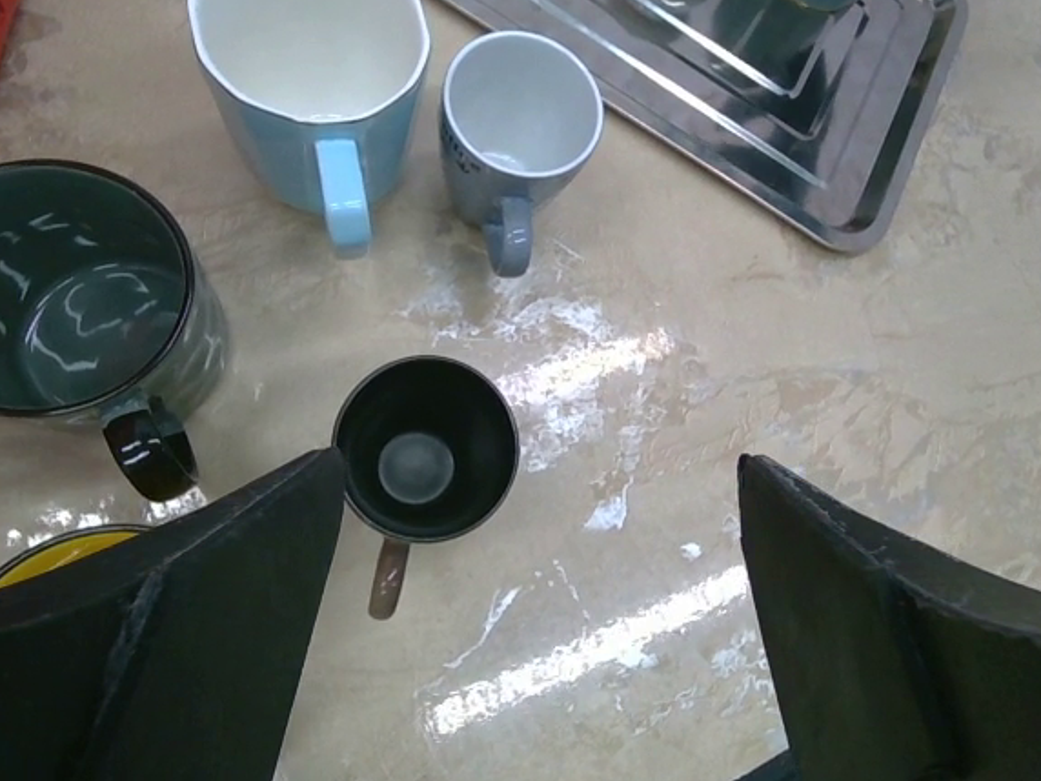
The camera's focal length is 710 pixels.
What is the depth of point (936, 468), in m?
0.41
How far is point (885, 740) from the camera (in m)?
0.08
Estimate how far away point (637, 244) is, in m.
0.40
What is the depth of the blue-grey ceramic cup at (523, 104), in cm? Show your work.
Actual span ~ 9.0 cm
Endpoints: (461, 215), (558, 44)
Span in pixels = sqrt((558 - 461)**2 + (215 - 44)**2) = 197 px
Distance = focal length * actual span / span in pixels = 710 * 9.0 / 197 = 32.4 cm
